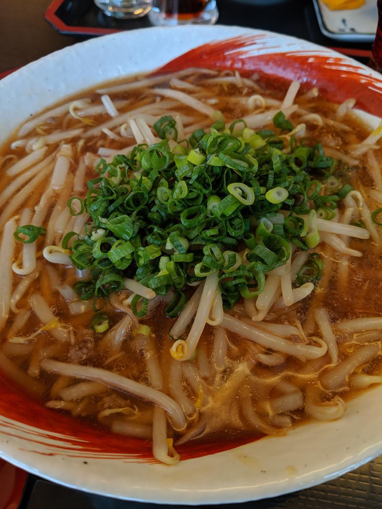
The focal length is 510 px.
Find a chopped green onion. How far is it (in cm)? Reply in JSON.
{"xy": [311, 270], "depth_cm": 19.0}
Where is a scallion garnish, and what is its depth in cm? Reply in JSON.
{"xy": [201, 213], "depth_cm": 17.6}
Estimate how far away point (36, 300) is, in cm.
18.4
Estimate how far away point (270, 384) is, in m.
0.169
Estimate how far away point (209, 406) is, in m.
0.164
